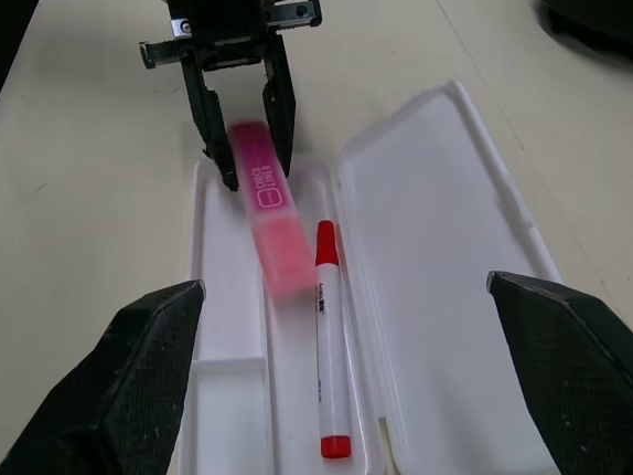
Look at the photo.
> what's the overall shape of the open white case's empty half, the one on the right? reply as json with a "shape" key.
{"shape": "rectangle with rounded corners"}
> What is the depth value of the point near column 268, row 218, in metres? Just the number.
0.230
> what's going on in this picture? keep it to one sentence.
a black gripper holds a blurry pink object over an open white plastic case that has a white marker with red ends lying in it, all on a pale tabletop, with two dark gripper fingers at the sides of the view.
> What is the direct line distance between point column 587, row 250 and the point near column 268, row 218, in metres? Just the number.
0.219
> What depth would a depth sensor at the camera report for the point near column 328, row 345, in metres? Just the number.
0.219
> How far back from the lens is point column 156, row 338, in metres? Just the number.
0.073
